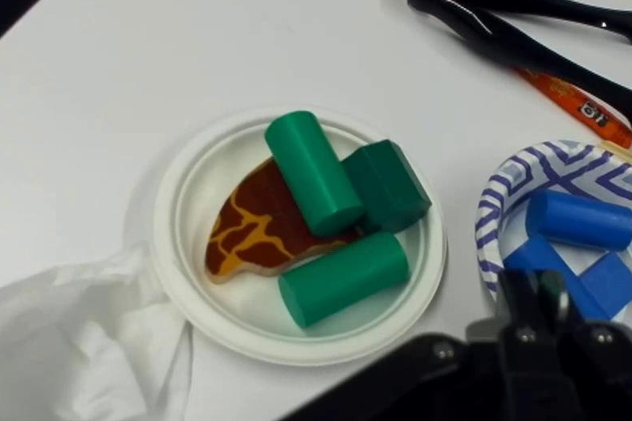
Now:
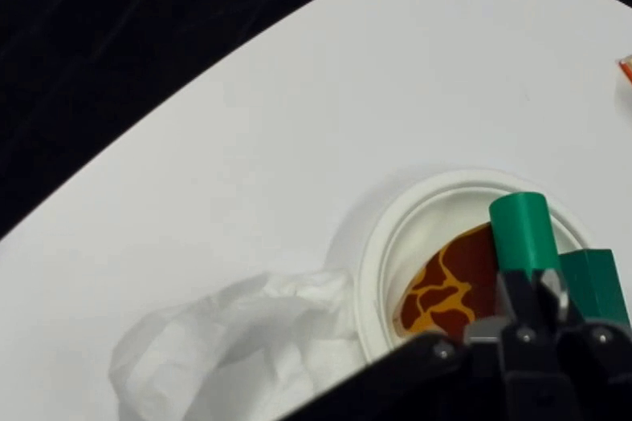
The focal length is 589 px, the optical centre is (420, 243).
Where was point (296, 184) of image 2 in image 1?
[70, 181]
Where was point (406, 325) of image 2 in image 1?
[214, 271]
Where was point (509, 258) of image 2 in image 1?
[294, 178]
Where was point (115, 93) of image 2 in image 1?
out of view
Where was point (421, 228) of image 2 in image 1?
[210, 181]
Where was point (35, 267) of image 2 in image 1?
out of view
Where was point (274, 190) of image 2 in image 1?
[48, 194]
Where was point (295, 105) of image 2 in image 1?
[46, 109]
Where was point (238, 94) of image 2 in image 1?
out of view
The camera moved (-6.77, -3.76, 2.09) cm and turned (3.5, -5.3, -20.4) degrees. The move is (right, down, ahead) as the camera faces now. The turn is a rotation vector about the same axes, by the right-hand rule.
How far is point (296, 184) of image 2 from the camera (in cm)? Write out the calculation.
In image 1: (70, 181)
Lens distortion: small
Without the rotation = (70, 181) rotated by (-3.5, 5.3, 20.4) degrees = (176, 116)
Shift in x = 176 - 296 = -120 px
Pixels from centre = 176 - 420 = -244 px
Depth = (focal length * move right - pixels from centre * move ahead) / shift = (589 * (-6.77) - (-244) * 2.09) / (-120) = (-3987.53 - (-509.96)) / (-120) = -3477.57 / (-120) = 29.0 cm
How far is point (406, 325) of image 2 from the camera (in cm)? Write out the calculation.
In image 1: (214, 271)
Lens distortion: small
Without the rotation = (214, 271) rotated by (-3.5, 5.3, 20.4) degrees = (269, 243)
Shift in x = 269 - 406 = -137 px
Pixels from centre = 269 - 420 = -151 px
Depth = (focal length * move right - pixels from centre * move ahead) / shift = (589 * (-6.77) - (-151) * 2.09) / (-137) = (-3987.53 - (-315.59)) / (-137) = -3671.94 / (-137) = 26.8 cm
